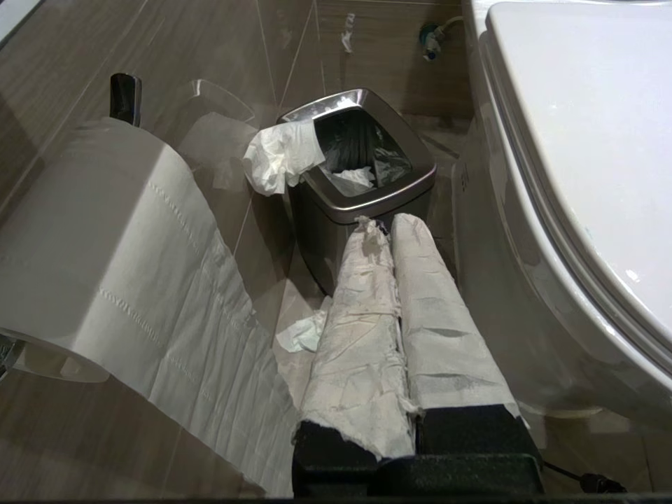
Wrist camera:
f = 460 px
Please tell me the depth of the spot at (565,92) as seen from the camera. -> Around 17.7 inches.
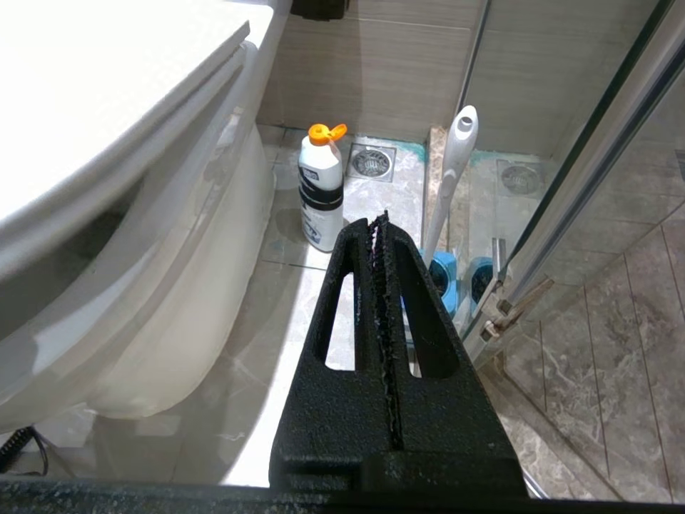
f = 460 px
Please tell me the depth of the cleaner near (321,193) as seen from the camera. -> Around 27.8 inches.
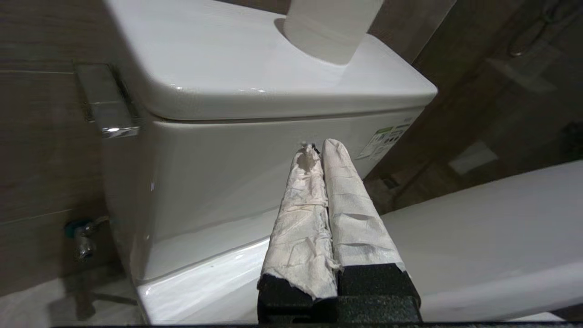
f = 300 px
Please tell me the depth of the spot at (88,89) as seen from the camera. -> Around 8.7 inches.
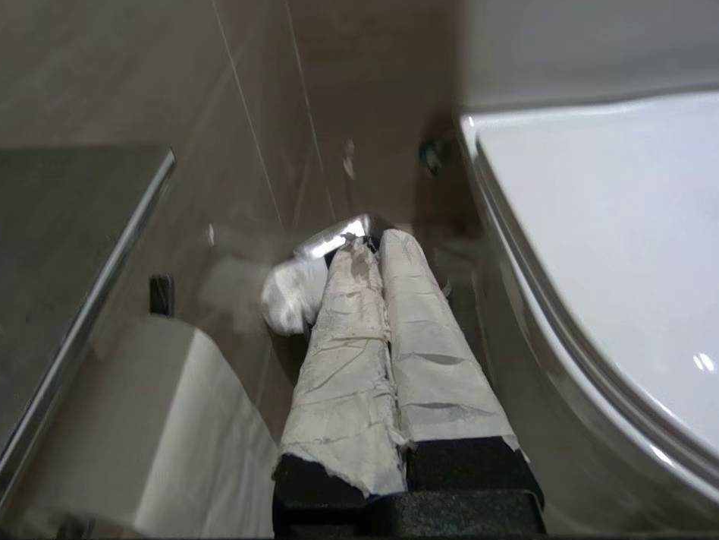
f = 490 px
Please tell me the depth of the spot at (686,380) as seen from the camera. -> Around 15.0 inches.
